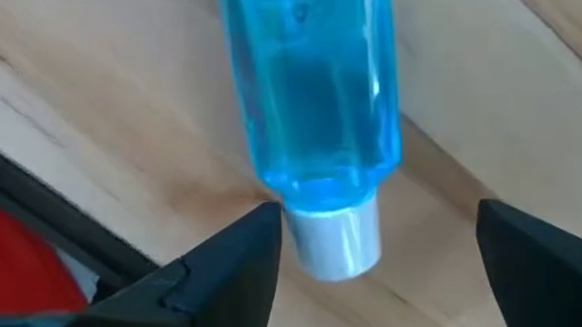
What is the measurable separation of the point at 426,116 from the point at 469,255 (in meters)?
0.04

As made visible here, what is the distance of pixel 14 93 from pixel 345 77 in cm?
11.0

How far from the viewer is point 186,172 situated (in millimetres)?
136

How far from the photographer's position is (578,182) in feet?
0.33

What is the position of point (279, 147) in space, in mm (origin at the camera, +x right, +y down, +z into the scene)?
(-2, -3, 91)

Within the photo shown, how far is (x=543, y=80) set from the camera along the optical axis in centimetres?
9.2

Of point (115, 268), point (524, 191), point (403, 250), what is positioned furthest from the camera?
point (115, 268)

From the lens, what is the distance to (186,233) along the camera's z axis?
0.489 ft

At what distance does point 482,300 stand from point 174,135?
0.343ft

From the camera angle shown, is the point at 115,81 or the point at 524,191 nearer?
the point at 524,191

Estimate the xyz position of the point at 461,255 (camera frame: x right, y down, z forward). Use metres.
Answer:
(0.049, 0.027, 0.122)

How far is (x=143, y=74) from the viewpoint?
12.3 centimetres

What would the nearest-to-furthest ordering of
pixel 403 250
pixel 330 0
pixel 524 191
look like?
1. pixel 330 0
2. pixel 524 191
3. pixel 403 250

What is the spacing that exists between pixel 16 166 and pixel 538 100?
0.16m

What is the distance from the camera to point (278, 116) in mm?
88

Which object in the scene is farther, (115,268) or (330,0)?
(115,268)

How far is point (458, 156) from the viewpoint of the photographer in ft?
0.35

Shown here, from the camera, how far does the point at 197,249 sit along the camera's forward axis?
0.08 m

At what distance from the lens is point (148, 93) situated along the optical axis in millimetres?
126

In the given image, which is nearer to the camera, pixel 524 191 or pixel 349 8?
pixel 349 8

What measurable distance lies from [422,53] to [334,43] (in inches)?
1.14

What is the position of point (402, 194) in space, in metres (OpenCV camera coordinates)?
(0.031, 0.009, 0.118)
